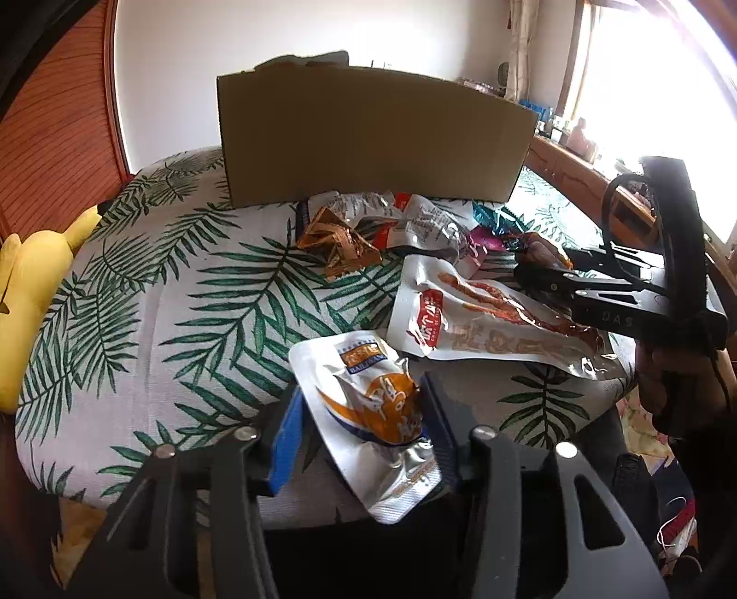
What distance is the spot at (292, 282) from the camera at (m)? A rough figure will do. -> Roughly 0.17 meters.
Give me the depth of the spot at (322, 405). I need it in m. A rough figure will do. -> The depth is 0.11 meters.
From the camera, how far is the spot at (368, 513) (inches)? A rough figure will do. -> It's about 4 inches away.
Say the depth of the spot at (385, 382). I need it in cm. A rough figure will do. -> It's roughly 11 centimeters from the lens.
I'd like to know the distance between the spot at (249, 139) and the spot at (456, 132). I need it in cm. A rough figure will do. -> Looks like 18 centimeters.
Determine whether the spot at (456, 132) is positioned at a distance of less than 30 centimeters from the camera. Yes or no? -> Yes.
